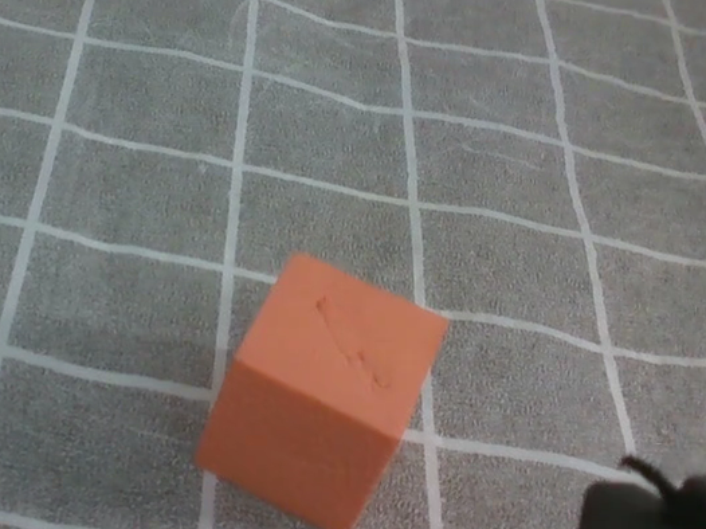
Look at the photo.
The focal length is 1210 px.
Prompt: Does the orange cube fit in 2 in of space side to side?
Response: Yes.

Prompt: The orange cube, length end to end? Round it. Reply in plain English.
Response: Looks like 2 in.

